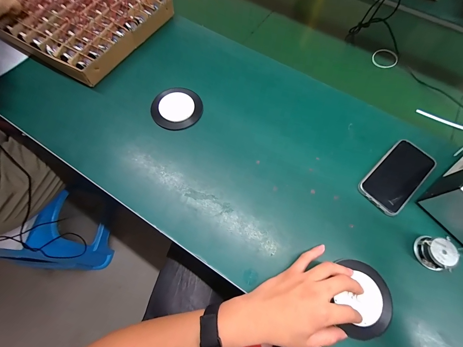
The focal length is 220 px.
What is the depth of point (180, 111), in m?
0.424
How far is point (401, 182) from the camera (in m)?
0.380
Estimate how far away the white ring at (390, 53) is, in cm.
52.8
